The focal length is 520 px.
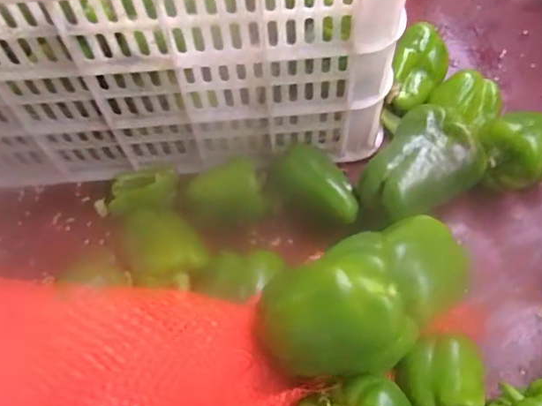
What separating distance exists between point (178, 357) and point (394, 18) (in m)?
0.337

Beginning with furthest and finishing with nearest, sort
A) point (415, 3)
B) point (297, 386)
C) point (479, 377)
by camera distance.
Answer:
point (415, 3)
point (479, 377)
point (297, 386)

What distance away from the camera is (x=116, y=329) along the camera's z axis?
0.260 m

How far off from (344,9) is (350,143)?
0.620 ft

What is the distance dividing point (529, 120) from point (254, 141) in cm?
30.5

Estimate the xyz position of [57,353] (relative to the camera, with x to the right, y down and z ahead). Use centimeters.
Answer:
(-9.3, 6.7, 23.0)

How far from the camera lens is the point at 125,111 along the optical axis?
55.0 centimetres

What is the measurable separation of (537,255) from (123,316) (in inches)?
18.44

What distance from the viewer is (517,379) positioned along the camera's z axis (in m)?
0.483

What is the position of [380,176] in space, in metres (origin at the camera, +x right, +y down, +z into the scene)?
(0.116, -0.027, 0.540)

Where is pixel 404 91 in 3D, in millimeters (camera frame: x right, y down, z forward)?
(163, -133, 631)

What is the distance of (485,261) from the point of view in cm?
55.6

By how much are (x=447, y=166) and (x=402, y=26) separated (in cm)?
14.6

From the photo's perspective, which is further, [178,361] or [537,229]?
[537,229]

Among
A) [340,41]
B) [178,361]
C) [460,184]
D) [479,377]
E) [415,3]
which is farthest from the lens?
[415,3]

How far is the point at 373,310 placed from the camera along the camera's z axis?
1.073 feet

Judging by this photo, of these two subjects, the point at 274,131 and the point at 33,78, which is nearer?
the point at 33,78

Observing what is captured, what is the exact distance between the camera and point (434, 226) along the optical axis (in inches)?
19.75

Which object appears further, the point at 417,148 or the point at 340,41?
the point at 417,148

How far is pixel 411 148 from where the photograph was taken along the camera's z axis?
54.3 cm

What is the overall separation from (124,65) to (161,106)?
6.8 centimetres

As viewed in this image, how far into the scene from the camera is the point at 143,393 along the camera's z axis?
10.32 inches

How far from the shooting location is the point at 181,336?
0.969 feet
